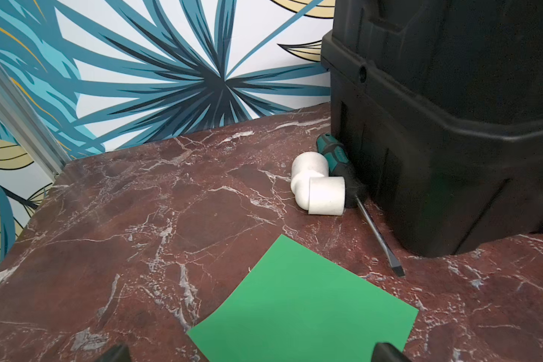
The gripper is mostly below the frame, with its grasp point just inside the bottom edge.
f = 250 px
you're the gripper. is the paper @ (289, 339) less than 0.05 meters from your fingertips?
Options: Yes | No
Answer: No
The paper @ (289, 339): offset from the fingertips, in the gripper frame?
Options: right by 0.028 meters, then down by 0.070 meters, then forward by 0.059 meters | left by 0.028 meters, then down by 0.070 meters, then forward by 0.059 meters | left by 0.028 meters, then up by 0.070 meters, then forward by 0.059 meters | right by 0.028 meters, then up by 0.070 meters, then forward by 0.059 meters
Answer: right by 0.028 meters, then down by 0.070 meters, then forward by 0.059 meters
